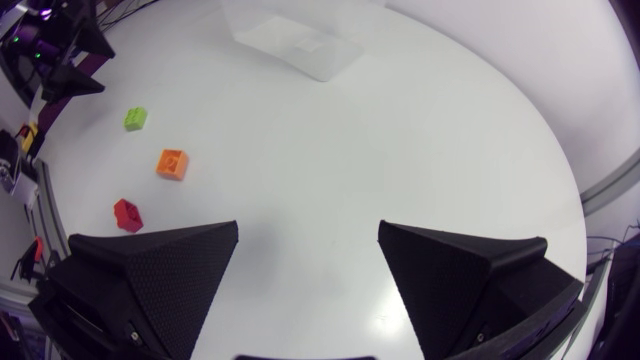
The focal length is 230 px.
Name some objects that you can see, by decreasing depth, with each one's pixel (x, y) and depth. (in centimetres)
- green toy brick: [135, 118]; 26.8 cm
- clear plastic container: [319, 38]; 26.4 cm
- orange toy brick: [172, 164]; 23.6 cm
- red toy brick: [128, 218]; 19.2 cm

